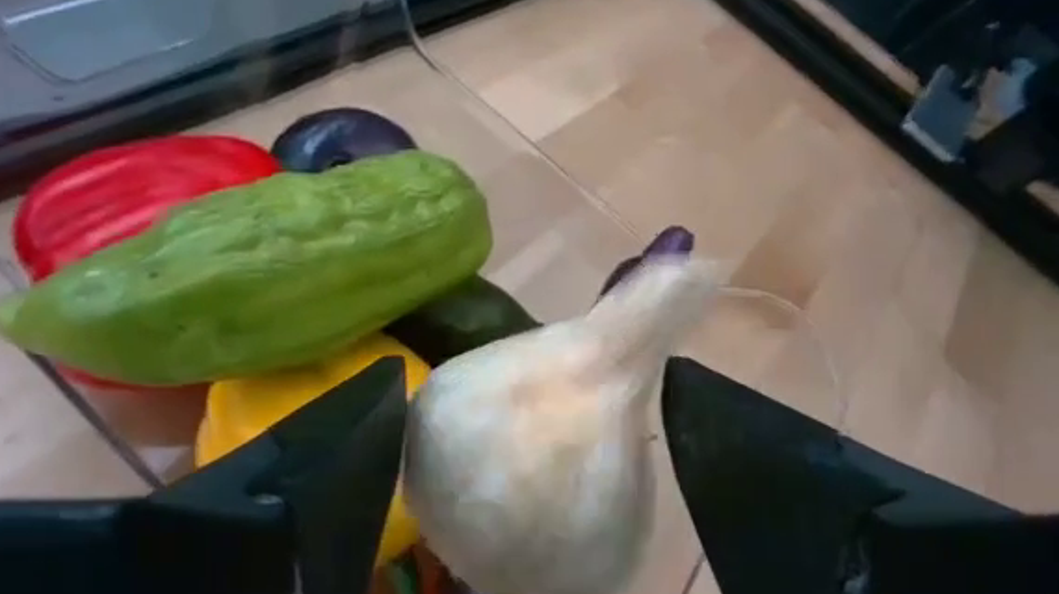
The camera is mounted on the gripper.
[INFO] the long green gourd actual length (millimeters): 119
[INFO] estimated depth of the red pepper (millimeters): 173
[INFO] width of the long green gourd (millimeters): 43
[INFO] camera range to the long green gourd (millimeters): 129
